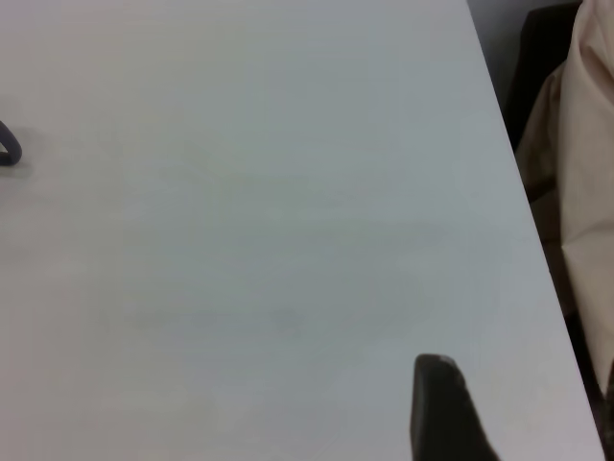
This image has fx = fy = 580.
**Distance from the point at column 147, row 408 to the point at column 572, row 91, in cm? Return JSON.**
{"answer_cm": 53.9}

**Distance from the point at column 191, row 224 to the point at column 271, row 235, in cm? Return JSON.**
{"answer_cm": 7.6}

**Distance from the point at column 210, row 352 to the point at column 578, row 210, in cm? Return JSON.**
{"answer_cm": 41.9}

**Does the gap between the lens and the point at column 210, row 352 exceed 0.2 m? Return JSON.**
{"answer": true}

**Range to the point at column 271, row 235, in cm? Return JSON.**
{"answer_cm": 54.3}

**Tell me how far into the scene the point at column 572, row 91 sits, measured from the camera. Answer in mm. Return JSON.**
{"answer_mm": 641}

